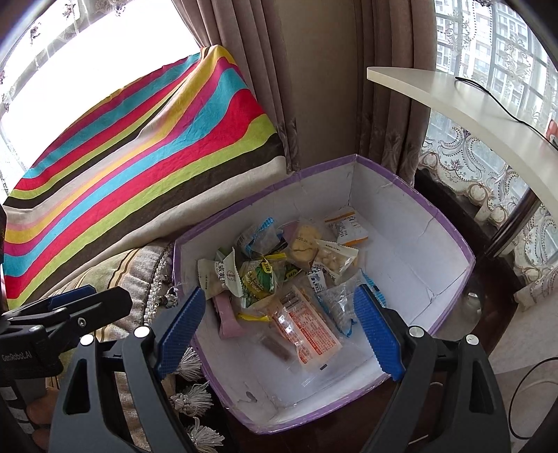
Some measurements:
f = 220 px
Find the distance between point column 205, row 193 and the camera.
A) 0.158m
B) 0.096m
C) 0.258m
C) 0.258m
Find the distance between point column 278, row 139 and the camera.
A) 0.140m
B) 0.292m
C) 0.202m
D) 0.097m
B) 0.292m
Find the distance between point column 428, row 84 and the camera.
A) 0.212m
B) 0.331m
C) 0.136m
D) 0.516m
A) 0.212m
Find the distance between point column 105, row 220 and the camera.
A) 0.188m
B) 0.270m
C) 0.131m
B) 0.270m
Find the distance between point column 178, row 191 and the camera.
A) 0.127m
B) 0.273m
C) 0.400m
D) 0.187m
B) 0.273m
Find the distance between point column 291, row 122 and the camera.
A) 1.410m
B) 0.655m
B) 0.655m
